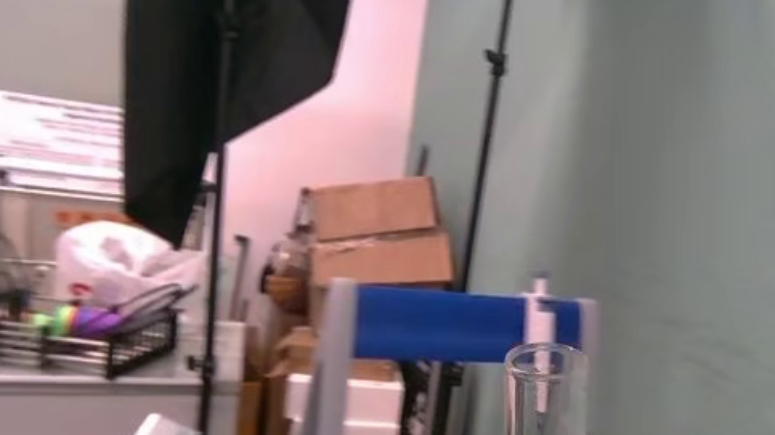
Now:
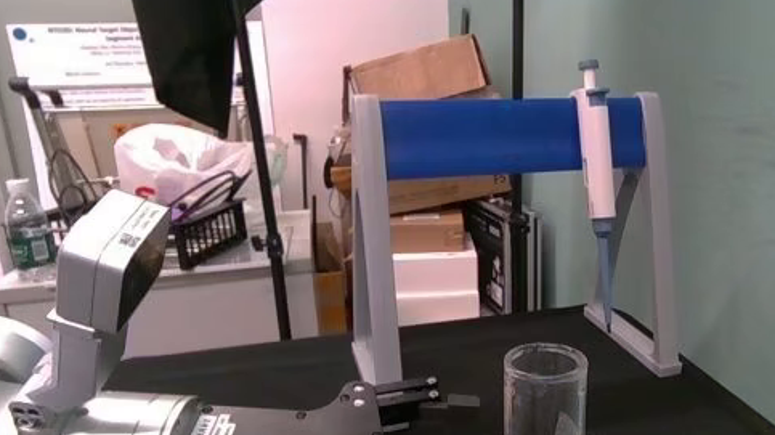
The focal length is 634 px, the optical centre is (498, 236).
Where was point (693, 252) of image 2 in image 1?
[612, 424]
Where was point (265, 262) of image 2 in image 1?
[195, 381]
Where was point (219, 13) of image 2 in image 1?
[201, 140]
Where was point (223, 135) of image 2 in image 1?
[176, 246]
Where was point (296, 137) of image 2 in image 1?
[238, 238]
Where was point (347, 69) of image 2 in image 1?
[305, 190]
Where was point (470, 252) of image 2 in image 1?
[397, 384]
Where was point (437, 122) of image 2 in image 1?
[403, 309]
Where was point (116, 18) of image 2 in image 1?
[82, 98]
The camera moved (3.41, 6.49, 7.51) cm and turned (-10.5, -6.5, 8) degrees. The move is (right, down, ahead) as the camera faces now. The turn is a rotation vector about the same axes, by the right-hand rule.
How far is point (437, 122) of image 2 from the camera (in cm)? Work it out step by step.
In image 1: (403, 309)
Lens distortion: small
With the camera's turn undone = (403, 309) rotated by (10.5, 6.5, -8) degrees = (479, 200)
Disparity in y = 200 − 122 = 78 px
Pixels from centre = 200 − 236 = -36 px
Depth = (focal length × move down − pixels from centre × move ahead) / disparity = (634 × 6.49 − (-36) × 7.51) / 78 = (4114.66 − (-270.36)) / 78 = 4385.02 / 78 = 56.2 cm
